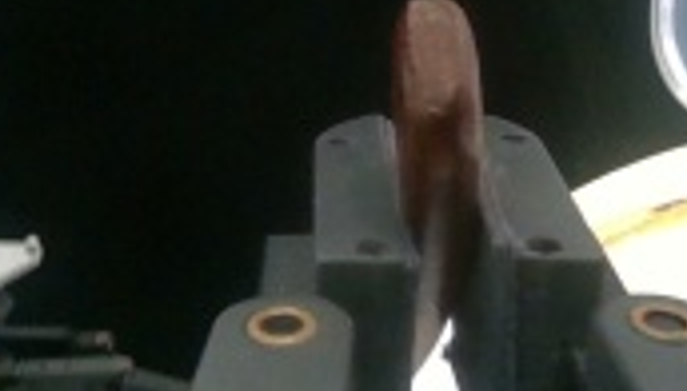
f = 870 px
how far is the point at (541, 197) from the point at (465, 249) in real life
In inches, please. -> Just about 0.4 in.
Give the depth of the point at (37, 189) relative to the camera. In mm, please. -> It's about 1179 mm away.
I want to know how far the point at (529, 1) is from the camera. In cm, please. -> It's about 156.0 cm away.
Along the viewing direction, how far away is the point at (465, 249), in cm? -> Roughly 9.0 cm from the viewpoint.
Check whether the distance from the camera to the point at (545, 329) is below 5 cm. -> no
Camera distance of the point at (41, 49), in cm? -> The point at (41, 49) sits about 116.4 cm away.
